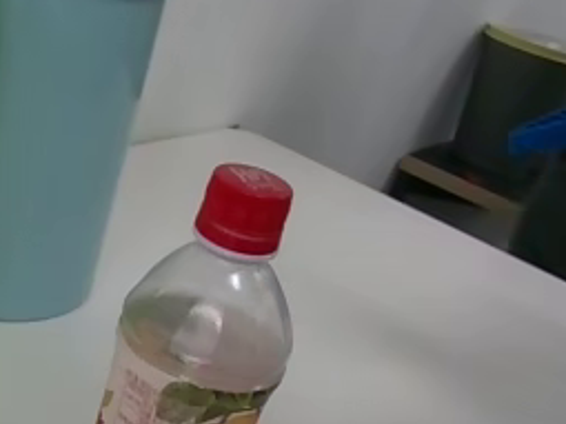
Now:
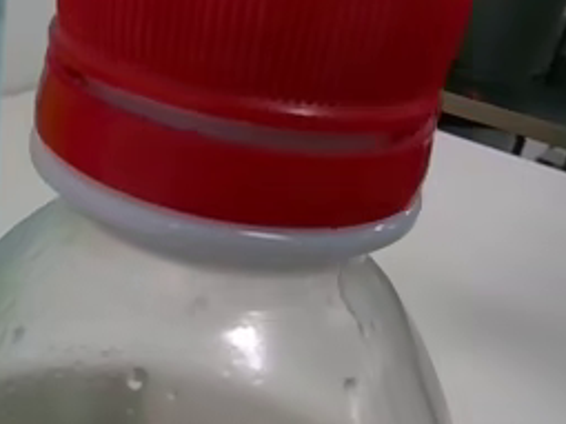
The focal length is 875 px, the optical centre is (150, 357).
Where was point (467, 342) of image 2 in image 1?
[392, 352]
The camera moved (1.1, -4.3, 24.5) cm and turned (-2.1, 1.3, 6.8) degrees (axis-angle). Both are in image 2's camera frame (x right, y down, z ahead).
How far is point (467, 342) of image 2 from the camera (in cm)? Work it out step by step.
Match in image 1: (392, 352)
Lens distortion: small
With the camera's turn undone = (392, 352) rotated by (2.1, -1.3, -6.8) degrees = (367, 293)
Disparity in x = 367 - 467 = -100 px
Pixels from centre = 367 - 150 = 217 px
Depth = (focal length * move right - pixels from centre * move ahead) / disparity = (875 * 1.1 - 217 * 24.5) / (-100) = (962.5 - 5316.5) / (-100) = -4354 / (-100) = 43.5 cm
